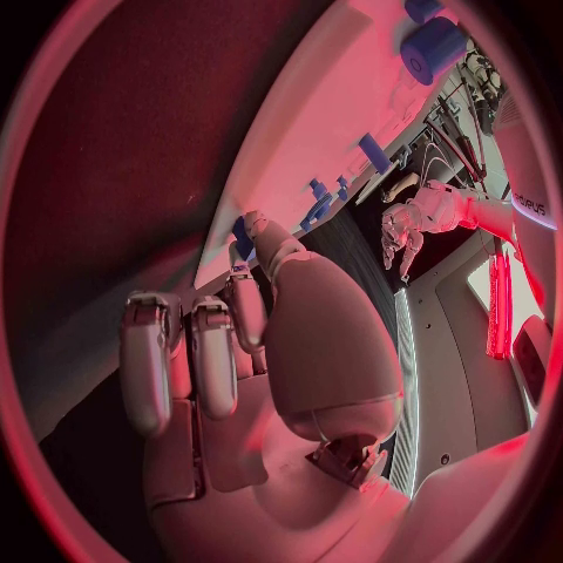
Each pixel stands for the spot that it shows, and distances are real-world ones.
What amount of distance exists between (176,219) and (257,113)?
0.07m

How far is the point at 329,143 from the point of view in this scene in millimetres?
96

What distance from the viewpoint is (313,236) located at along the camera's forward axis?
1.22 m

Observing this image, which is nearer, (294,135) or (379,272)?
(294,135)

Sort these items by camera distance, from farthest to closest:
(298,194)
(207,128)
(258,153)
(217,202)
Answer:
(298,194), (217,202), (258,153), (207,128)

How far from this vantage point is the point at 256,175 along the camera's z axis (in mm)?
82

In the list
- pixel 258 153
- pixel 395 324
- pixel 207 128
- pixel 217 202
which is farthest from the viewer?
pixel 395 324

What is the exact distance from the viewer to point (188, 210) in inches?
3.37

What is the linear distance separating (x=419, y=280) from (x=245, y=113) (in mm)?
3193

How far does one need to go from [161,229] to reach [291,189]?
0.328ft

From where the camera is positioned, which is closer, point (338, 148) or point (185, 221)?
point (185, 221)

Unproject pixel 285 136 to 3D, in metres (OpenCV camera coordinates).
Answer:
(0.004, -0.057, 0.065)

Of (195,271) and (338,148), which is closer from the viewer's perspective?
(338,148)

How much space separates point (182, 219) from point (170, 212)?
0.01 metres

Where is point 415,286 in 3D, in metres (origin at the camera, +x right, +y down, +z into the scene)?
(2.358, 0.070, 2.076)

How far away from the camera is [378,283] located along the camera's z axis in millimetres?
2014

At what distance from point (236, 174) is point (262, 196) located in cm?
2.2

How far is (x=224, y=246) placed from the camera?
14.8cm

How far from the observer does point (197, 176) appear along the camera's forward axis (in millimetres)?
72

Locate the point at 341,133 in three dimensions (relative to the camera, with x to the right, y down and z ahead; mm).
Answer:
(48, -89, 92)

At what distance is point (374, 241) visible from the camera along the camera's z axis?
91.82 inches

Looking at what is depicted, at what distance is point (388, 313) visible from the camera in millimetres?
1857

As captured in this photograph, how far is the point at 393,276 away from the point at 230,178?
3101 mm
